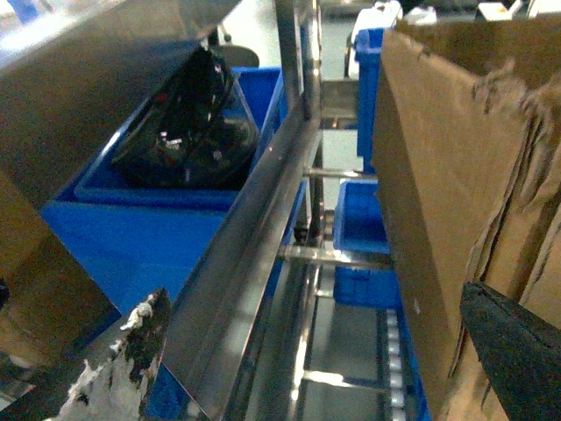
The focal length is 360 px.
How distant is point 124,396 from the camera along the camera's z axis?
0.245 feet

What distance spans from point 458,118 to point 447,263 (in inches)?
3.52

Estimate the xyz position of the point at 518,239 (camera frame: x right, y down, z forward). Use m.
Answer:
(0.091, 0.009, 0.139)

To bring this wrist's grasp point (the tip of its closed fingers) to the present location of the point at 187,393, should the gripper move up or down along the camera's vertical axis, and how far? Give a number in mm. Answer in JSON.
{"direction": "down", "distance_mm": 111}

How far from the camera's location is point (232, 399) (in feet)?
0.919

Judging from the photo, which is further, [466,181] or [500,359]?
[466,181]

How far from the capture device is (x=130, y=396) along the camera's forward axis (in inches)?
3.02

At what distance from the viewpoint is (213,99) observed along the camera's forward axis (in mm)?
684

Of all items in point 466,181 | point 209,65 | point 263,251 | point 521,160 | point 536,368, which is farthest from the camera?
point 209,65

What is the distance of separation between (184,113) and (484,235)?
61.4 cm

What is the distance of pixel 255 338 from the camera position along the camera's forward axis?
0.341 meters

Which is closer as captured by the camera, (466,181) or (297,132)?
(466,181)

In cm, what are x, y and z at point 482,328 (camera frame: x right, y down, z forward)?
(5.1, 2.9, 9.2)

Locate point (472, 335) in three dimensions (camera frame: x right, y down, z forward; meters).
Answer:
(0.051, 0.033, 0.098)

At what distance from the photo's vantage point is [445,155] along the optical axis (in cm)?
21.6

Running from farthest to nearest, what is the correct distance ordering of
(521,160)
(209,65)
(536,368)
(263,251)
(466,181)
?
(209,65) > (263,251) > (466,181) > (521,160) > (536,368)

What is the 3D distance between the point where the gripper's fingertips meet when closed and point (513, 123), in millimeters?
102

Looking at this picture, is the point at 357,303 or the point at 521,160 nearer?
the point at 521,160

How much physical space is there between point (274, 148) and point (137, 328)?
0.540 metres

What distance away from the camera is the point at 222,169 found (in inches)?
27.02

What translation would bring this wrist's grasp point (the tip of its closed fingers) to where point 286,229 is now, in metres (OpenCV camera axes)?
(-0.012, -0.008, 0.387)

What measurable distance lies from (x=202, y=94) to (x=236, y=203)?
34.8cm

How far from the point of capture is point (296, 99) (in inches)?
29.98

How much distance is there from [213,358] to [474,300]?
0.256 metres

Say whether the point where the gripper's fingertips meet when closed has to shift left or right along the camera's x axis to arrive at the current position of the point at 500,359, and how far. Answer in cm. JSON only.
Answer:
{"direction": "right", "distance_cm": 4.2}

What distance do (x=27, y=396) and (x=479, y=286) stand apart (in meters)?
0.104

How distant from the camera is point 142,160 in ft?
2.232
